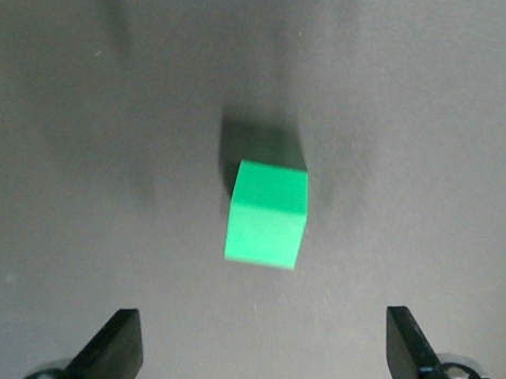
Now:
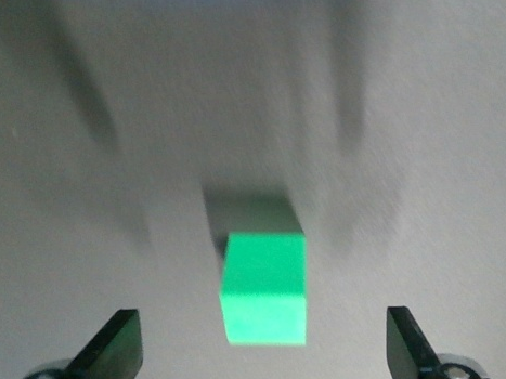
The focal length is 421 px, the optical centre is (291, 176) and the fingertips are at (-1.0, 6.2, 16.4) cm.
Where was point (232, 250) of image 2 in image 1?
[242, 174]
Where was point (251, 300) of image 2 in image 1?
[255, 213]
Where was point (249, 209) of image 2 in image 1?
[259, 142]
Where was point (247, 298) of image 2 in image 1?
[252, 210]
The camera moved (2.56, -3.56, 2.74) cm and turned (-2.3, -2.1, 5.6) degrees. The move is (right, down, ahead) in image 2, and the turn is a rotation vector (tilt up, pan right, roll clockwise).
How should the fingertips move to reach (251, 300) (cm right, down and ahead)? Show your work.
Match in image 1: (255, 213)
Lens distortion: small
With the camera's turn undone = (255, 213) rotated by (2.3, 2.1, -5.6) degrees = (273, 199)
Disparity in y = 199 − 300 = -101 px
Pixels from centre = 199 − 176 = 23 px
Depth = (focal length × move down − pixels from centre × move ahead) / disparity = (421 × (-3.56) − 23 × 2.74) / (-101) = (-1498.76 − 63.02) / (-101) = -1561.78 / (-101) = 15.5 cm
Right of the camera = (x − centre x) × depth / focal length = (251 − 291) × 15.5 / 421 = -1.5 cm
Down from the camera = (y − centre y) × depth / focal length = (300 − 176) × 15.5 / 421 = 4.6 cm
Offset = (right, down, depth) − fingertips = (-1.5, 4.6, 15.5) − (-1.0, 6.2, 16.4) = (-0.5, -1.6, -0.9) cm
Is that point where the fingertips would close? maybe
